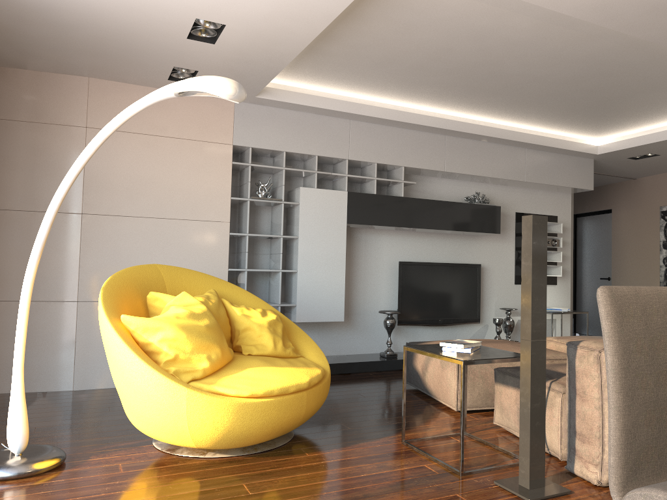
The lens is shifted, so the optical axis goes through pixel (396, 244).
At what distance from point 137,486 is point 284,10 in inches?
103

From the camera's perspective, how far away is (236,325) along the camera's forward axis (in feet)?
11.9

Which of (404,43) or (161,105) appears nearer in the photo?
(404,43)

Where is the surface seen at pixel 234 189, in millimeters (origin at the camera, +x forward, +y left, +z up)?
(5499, 1551, 530)

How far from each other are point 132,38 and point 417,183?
3434 millimetres

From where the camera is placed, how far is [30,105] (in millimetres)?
4467

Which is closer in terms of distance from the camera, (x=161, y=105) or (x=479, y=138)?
(x=161, y=105)

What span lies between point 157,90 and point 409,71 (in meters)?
2.76

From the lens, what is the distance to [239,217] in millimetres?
5461

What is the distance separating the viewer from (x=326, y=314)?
18.1 feet

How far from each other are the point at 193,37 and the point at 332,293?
2651 millimetres

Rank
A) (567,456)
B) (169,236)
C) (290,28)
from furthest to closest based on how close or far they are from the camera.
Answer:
1. (169,236)
2. (290,28)
3. (567,456)

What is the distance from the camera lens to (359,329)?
6.10m

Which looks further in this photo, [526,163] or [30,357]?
[526,163]

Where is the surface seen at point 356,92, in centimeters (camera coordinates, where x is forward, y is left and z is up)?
(546, 38, 144)

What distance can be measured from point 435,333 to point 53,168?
13.4 ft

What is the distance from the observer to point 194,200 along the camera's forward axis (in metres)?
4.97

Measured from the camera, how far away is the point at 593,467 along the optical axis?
8.92 ft

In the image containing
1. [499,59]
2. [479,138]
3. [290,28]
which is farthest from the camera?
[479,138]

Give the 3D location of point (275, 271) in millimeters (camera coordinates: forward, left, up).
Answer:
(5467, 1158, -263)

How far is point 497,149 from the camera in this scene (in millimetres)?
6598

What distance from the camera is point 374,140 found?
5.84 metres

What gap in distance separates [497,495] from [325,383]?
129cm
